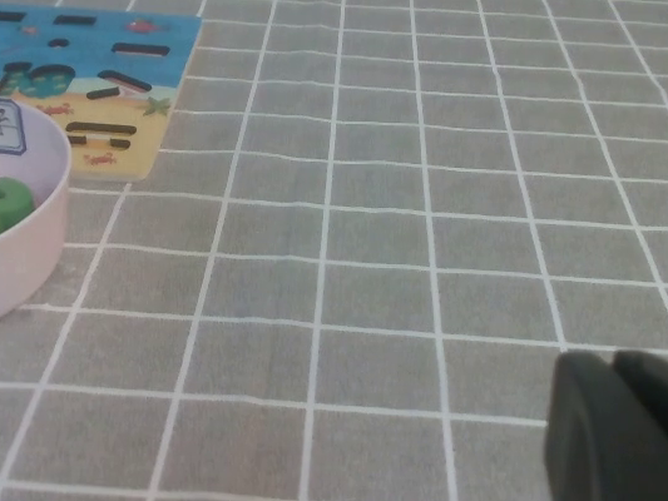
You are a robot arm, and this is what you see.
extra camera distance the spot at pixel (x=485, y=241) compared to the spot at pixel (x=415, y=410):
3 inches
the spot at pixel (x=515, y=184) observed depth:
15 inches
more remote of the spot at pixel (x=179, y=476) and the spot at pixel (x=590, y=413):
the spot at pixel (x=179, y=476)
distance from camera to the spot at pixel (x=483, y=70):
19 inches
